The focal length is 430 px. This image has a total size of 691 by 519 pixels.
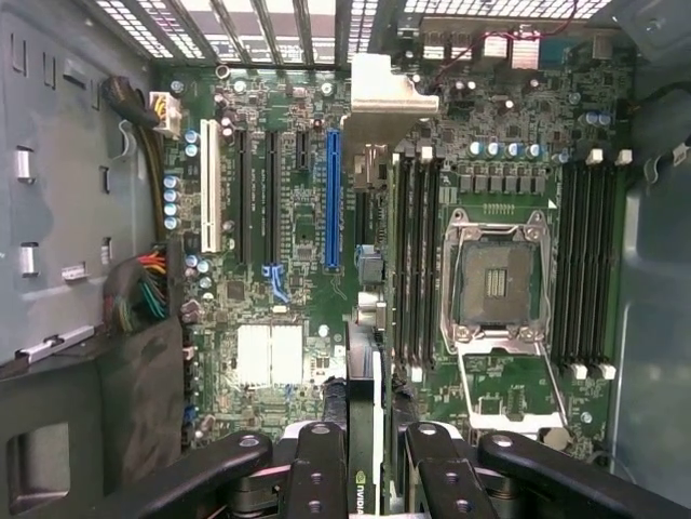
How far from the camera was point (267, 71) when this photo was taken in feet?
0.927

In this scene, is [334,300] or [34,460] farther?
[334,300]

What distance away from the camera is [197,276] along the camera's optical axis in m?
0.290

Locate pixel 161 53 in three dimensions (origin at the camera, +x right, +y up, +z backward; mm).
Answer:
(-113, 130, -259)

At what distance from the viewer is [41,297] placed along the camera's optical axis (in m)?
0.181

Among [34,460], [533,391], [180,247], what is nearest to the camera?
[34,460]

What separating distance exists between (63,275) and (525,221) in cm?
27.8

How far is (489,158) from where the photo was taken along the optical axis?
292mm

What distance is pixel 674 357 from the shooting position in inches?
10.03

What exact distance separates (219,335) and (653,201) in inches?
11.98

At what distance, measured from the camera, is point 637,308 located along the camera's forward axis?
0.287m

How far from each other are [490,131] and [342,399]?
0.229m

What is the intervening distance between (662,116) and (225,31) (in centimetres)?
27.0

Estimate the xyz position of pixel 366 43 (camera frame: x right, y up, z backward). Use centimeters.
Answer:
(1.3, 12.7, -24.3)

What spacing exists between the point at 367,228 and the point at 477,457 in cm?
20.7

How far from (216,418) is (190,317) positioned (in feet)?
0.253

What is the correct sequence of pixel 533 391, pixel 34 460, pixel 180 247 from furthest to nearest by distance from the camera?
1. pixel 533 391
2. pixel 180 247
3. pixel 34 460

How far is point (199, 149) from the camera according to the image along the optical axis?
28.3 centimetres

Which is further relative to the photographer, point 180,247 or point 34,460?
point 180,247

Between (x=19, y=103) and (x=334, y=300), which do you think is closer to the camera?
(x=19, y=103)

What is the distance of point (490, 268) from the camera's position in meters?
0.297

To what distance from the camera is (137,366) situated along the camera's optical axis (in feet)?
0.703

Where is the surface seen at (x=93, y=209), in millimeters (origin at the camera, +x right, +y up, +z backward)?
(-131, 29, -219)
